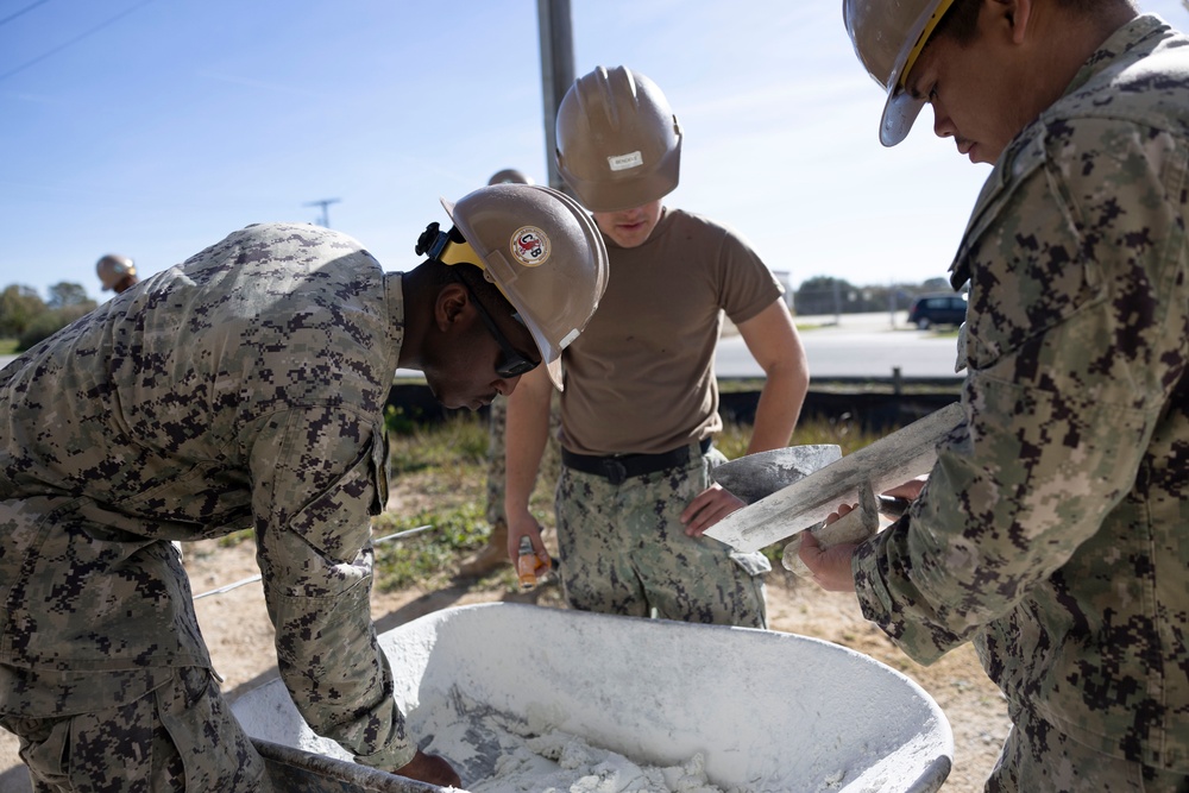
In reality, the man in tan t-shirt at <652, 381> is 1.7 feet wide.
Looking at the man in tan t-shirt at <652, 381> and the black safety glasses, what sits nearer the lens is the black safety glasses.
The object referred to as the black safety glasses is roughly 0.6 feet long.
